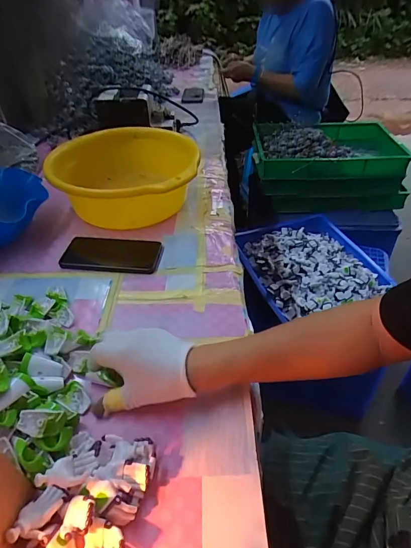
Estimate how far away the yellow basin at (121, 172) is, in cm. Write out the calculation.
Endpoints: (43, 172), (197, 172)
True span ≈ 31.3 cm
Span in pixels = 197 − 43 = 154 px
Focal length ≈ 350 px
Distance = focal length × true span / span in pixels = 350 × 31.3 / 154 = 71.1 cm
